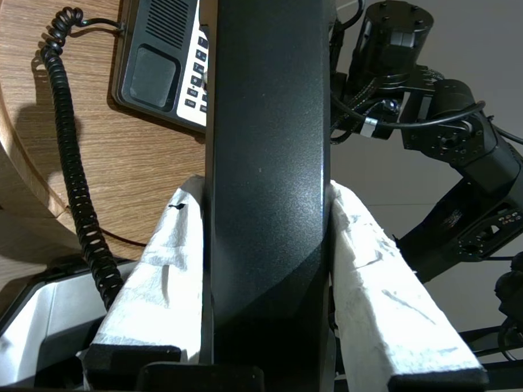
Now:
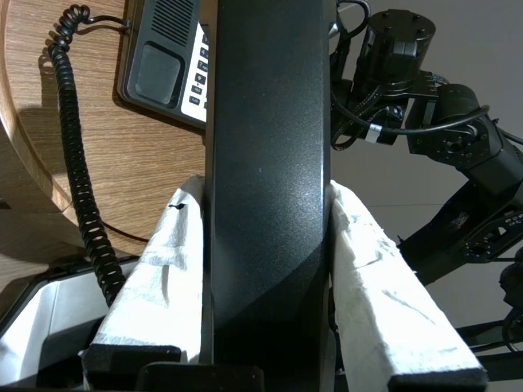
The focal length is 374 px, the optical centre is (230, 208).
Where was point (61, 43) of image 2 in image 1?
[54, 46]
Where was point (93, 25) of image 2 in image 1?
[86, 28]
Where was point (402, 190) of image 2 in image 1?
[400, 189]
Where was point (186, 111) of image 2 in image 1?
[181, 114]
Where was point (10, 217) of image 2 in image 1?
[7, 218]
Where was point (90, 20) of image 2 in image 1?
[83, 23]
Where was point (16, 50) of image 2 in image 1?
[9, 54]
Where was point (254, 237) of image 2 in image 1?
moved
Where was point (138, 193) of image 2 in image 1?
[133, 197]
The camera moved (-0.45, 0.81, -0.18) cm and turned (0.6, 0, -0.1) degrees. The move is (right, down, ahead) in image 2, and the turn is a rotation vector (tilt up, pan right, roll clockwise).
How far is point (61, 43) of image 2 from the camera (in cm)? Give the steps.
Same point in image 1: (54, 46)
Lens distortion: small
Without the rotation = (54, 46) rotated by (-0.6, 0, 0.1) degrees = (55, 50)
Shift in y = 50 − 43 = 7 px, too small to triangulate
Estimated depth ≈ 34.2 cm
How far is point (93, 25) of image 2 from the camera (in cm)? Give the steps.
Same point in image 1: (86, 28)
Lens distortion: small
Without the rotation = (86, 28) rotated by (-0.6, 0, 0.1) degrees = (87, 33)
Shift in y = 33 − 25 = 8 px, too small to triangulate
Estimated depth ≈ 38.6 cm
